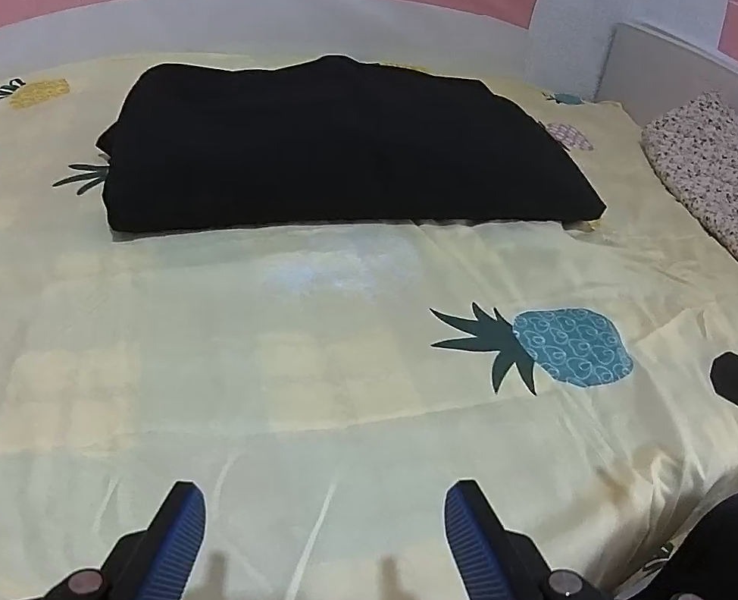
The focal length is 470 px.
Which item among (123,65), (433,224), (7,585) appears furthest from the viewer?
(123,65)

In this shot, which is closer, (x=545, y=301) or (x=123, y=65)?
(x=545, y=301)

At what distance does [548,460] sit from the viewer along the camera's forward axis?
0.241 meters

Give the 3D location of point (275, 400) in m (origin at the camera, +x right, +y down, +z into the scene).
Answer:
(-0.050, 0.053, 0.242)

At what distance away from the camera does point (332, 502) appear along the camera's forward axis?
0.198 meters

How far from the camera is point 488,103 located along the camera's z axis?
1.821 feet

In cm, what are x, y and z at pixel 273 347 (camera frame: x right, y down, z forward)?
(-5.7, 2.8, 27.5)

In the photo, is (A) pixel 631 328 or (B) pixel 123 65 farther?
(B) pixel 123 65

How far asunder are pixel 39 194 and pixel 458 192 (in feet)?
1.409

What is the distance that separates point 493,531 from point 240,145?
362 millimetres

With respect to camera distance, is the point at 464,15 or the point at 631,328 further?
the point at 464,15

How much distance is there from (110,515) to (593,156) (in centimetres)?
96.9

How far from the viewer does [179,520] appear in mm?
88

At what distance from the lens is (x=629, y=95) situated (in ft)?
3.555

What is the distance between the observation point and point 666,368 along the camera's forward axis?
334mm

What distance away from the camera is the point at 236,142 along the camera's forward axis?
0.372 metres

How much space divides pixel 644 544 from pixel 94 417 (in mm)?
334

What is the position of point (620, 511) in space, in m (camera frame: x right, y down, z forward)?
(0.145, 0.111, 0.214)

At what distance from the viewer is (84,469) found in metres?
0.182

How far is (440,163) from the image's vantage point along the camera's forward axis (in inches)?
17.19

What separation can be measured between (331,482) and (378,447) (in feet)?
0.111

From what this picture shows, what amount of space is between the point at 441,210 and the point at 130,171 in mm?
281

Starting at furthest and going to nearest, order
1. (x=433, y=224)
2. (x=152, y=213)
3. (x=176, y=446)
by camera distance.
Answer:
(x=433, y=224) > (x=152, y=213) > (x=176, y=446)
